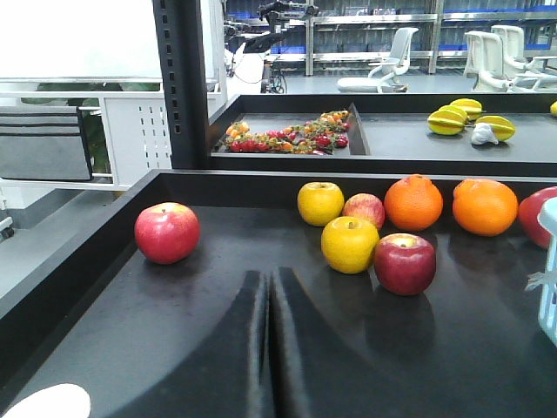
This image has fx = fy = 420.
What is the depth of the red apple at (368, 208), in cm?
69.3
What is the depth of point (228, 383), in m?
0.065
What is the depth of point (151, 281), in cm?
62.2
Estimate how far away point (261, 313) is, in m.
0.091
